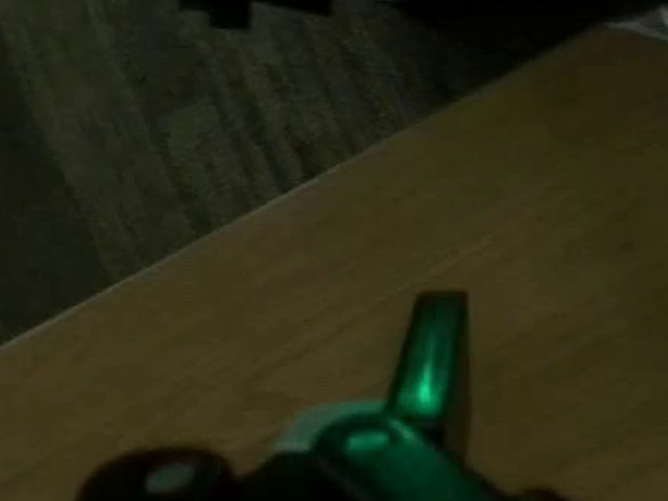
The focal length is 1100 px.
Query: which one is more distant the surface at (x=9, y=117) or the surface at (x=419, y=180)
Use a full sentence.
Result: Depth comparison of the surface at (x=9, y=117) and the surface at (x=419, y=180): the farther is the surface at (x=9, y=117).
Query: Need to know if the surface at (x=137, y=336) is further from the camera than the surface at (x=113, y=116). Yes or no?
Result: no
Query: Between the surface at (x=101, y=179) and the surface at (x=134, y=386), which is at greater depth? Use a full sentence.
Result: Of the surface at (x=101, y=179) and the surface at (x=134, y=386), the camera is farther from the surface at (x=101, y=179).
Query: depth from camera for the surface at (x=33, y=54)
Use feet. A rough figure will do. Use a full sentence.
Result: The surface at (x=33, y=54) has a depth from the camera of 6 feet.
